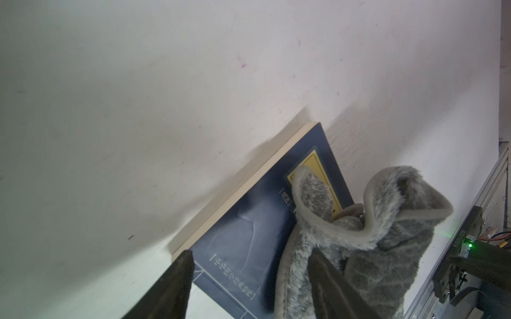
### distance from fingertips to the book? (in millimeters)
29

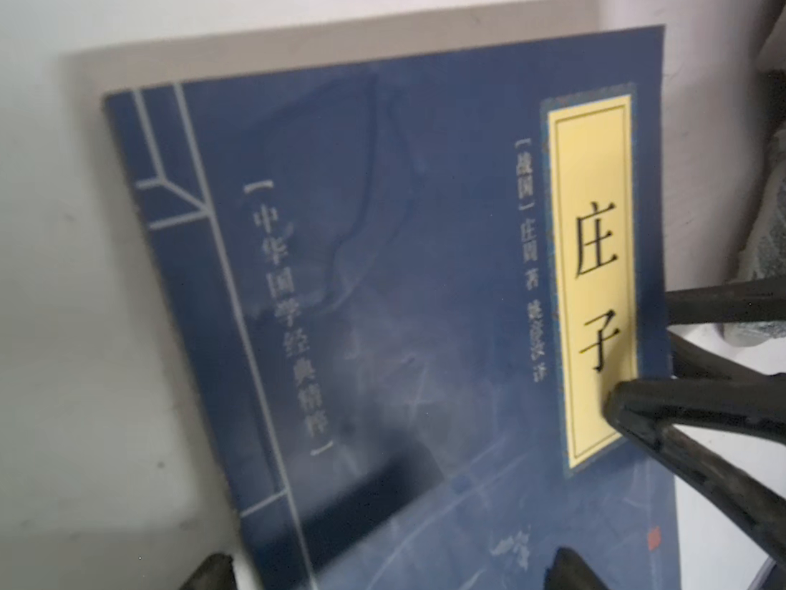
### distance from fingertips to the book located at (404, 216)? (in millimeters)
67

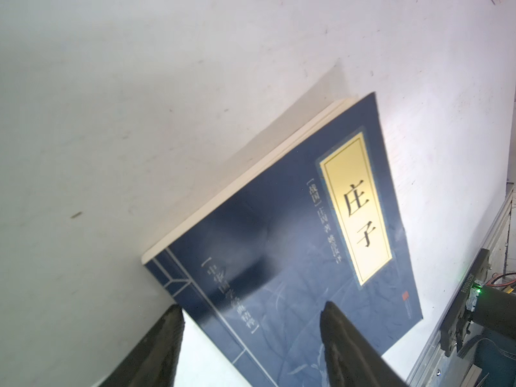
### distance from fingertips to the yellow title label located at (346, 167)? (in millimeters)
81

